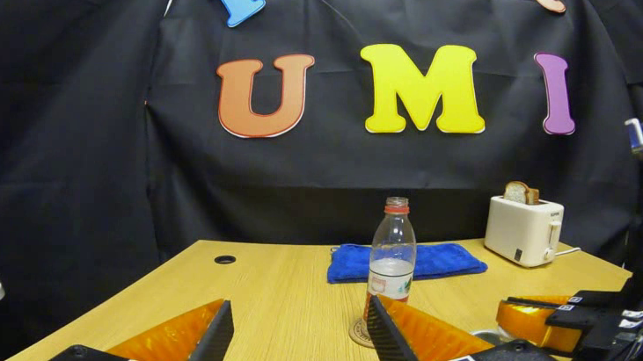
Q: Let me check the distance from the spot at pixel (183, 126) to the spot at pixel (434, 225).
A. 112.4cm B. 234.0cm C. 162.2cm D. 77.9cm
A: D
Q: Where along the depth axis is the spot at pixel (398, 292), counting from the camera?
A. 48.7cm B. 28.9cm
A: B
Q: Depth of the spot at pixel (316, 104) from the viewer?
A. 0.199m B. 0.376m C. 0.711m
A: C
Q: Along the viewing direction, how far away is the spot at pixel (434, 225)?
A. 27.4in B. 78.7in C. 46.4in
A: A
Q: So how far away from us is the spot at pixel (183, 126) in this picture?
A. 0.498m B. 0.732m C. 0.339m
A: B
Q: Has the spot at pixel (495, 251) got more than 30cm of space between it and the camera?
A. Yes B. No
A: A
